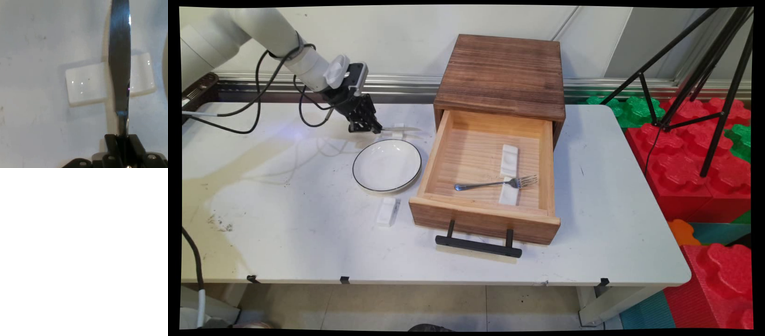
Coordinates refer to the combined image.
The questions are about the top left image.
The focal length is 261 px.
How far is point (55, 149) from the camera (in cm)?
24.3
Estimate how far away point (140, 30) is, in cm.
23.0
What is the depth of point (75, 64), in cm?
24.3
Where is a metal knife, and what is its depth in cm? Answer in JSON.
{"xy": [119, 65], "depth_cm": 16.4}
